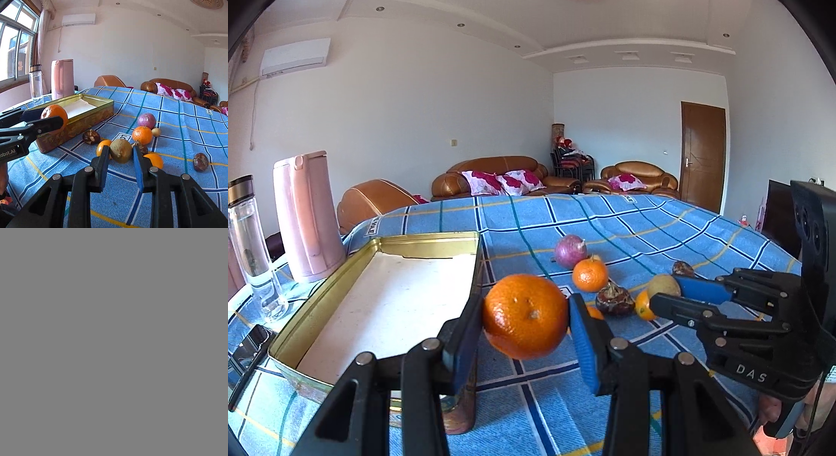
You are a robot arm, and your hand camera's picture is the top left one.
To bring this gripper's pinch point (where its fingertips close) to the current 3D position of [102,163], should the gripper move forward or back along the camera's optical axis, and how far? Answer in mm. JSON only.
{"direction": "back", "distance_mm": 43}

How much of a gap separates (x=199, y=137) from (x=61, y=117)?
1.170 ft

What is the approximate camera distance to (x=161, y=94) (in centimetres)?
223.0

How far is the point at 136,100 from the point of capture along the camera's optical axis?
45.1 cm

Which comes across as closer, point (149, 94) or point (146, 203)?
point (146, 203)

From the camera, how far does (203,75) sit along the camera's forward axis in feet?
9.823

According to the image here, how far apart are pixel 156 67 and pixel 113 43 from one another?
4.400 feet

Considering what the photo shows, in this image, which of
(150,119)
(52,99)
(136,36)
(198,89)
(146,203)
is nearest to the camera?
(146,203)

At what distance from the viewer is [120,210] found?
9.6 cm

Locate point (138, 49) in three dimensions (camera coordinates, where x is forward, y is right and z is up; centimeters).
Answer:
(236.5, 59.1, 167.5)

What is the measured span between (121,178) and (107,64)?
2.593 metres

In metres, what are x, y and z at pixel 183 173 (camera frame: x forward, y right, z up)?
(0.146, 0.127, -0.108)

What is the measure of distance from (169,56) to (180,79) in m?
0.866

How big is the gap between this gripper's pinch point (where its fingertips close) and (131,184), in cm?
6.7

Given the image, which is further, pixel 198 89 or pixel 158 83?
pixel 198 89

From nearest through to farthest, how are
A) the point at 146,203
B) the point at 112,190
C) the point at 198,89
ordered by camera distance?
1. the point at 146,203
2. the point at 112,190
3. the point at 198,89

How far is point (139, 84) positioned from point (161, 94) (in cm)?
73.4

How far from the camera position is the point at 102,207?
101 millimetres

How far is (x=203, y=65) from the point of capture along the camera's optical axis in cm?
285.5

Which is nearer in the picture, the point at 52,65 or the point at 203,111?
the point at 203,111

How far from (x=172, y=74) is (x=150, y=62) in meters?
0.846

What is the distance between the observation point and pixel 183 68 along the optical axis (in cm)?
276.8

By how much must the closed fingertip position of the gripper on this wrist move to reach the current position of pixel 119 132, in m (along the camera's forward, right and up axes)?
(0.155, 0.007, -0.003)

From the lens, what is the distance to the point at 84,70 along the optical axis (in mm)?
2329

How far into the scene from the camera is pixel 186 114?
350 mm

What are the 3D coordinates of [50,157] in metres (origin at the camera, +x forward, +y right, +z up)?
(0.180, -0.132, -0.086)

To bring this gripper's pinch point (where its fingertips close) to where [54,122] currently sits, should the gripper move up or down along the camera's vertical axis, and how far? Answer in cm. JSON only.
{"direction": "up", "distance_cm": 3.5}
